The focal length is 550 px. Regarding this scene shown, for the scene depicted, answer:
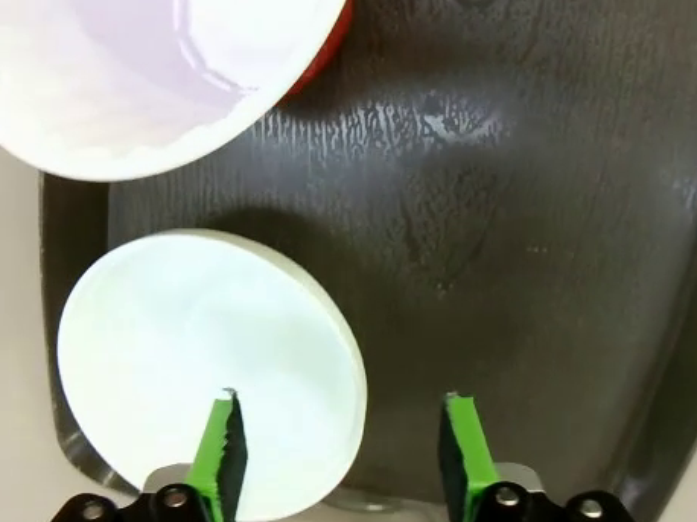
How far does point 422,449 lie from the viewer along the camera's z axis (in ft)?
0.777

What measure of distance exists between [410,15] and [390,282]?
0.101 meters

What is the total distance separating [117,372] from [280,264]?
2.98 inches

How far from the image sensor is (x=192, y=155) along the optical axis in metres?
0.095

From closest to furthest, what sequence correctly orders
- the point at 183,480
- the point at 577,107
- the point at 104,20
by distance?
1. the point at 183,480
2. the point at 104,20
3. the point at 577,107

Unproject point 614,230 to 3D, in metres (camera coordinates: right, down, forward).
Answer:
(0.104, -0.012, 0.199)

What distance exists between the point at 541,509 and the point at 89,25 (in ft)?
0.560

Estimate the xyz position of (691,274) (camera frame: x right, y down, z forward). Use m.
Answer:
(0.143, 0.005, 0.200)

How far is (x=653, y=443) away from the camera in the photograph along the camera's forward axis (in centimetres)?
21.7

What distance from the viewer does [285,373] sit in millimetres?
182

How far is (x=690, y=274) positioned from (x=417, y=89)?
13.5cm

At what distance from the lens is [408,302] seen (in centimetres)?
21.7

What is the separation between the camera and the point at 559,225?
20.1 cm

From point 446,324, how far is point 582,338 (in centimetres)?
5.8

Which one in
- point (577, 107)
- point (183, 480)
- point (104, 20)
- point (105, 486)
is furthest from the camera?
point (105, 486)

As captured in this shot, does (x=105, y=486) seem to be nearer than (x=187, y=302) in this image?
No

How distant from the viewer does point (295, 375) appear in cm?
18.1

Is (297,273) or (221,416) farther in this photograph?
(297,273)

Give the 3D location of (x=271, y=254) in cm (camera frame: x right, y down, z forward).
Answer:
(-2.4, -0.2, 17.1)

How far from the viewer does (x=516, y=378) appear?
0.727 ft

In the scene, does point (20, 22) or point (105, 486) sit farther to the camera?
point (105, 486)

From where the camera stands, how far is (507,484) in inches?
3.90

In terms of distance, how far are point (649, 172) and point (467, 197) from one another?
0.241 feet
